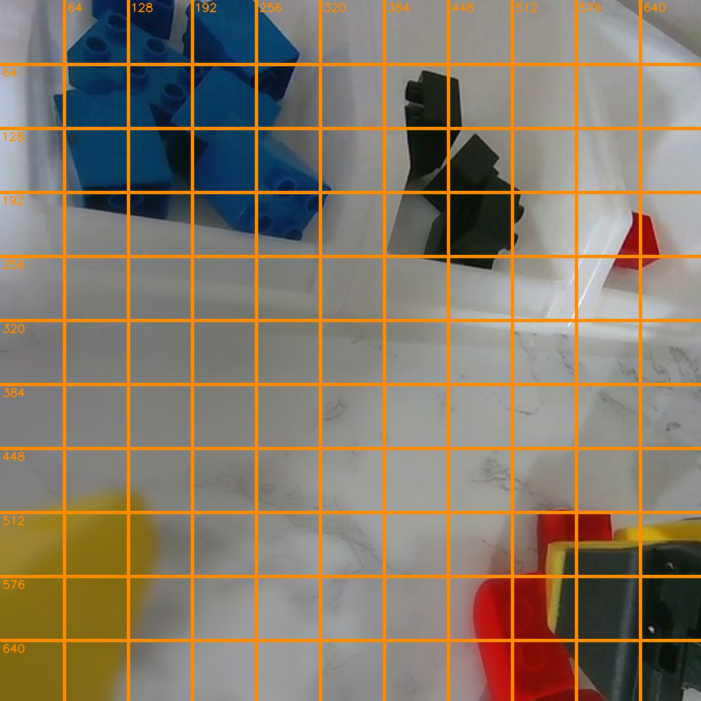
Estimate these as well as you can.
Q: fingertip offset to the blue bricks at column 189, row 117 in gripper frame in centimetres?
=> Left 10.3 centimetres; up 4.1 centimetres; forward 17.5 centimetres.
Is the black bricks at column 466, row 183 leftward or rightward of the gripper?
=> Right.
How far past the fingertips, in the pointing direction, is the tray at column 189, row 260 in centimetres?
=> 12.6 centimetres.
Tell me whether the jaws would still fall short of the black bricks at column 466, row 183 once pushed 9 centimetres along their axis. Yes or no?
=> Yes.
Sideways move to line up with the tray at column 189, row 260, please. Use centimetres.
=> Left 9.3 centimetres.
